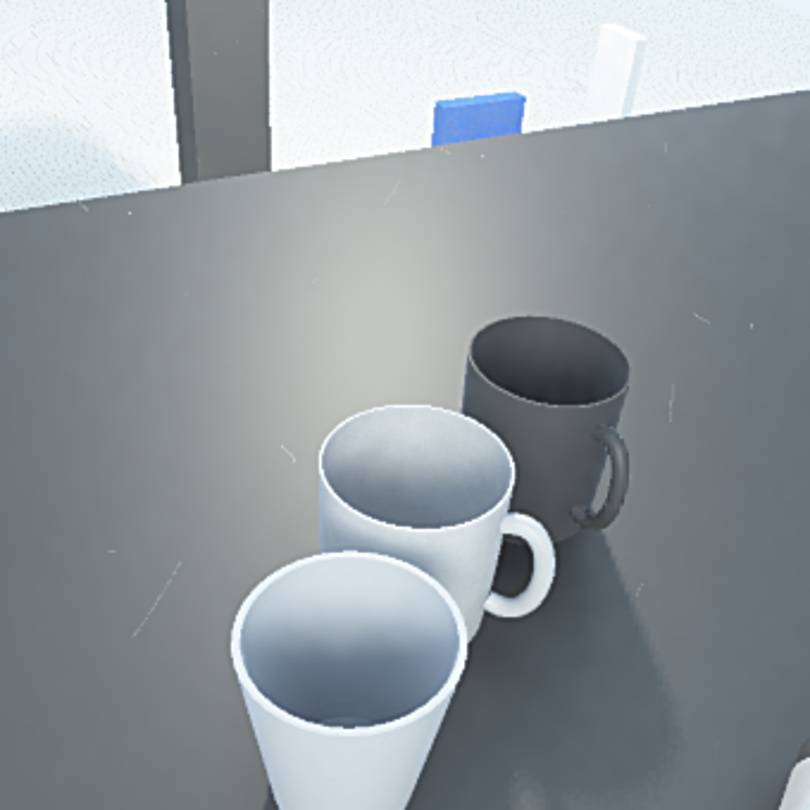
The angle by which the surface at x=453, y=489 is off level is 89°.
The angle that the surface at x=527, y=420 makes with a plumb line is 1°.
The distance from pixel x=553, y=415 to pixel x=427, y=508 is 9cm.
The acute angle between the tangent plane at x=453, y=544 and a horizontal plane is 90°.
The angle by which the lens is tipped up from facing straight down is 54°.
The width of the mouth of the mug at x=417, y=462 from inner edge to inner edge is 9cm.
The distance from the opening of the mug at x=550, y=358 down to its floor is 10cm.
